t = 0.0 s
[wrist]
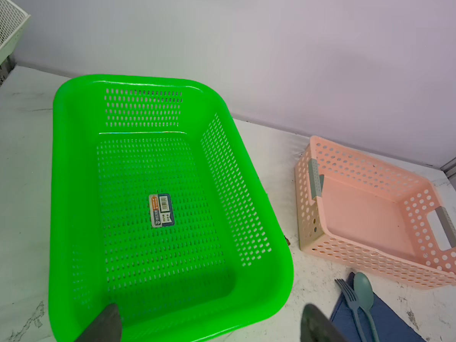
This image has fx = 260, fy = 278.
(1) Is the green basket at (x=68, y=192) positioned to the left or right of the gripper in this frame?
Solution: Left, judging by the image.
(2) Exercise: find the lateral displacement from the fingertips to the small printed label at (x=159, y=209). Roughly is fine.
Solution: That's 8cm to the left.
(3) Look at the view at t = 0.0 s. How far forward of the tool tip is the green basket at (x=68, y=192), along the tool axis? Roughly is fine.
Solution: The green basket at (x=68, y=192) is 19cm ahead.
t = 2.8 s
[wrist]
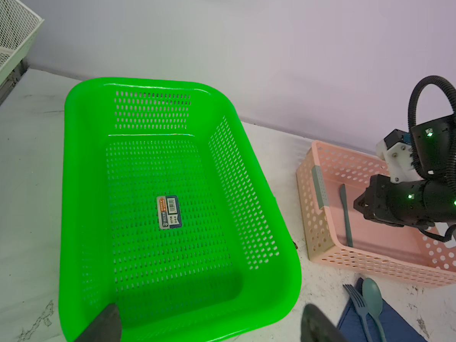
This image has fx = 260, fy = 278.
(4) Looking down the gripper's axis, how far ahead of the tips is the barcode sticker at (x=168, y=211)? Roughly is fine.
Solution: 28cm along the approach axis.
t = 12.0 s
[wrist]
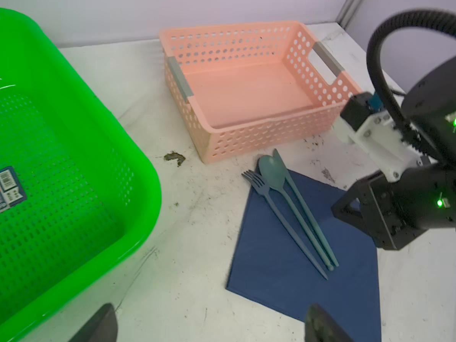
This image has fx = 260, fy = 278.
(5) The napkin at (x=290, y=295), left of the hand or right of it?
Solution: right
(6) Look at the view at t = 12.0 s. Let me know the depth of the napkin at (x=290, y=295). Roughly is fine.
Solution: Roughly 32cm from the viewpoint.
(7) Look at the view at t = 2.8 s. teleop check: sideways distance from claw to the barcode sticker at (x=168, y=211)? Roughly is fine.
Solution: I'd say 7cm to the left.
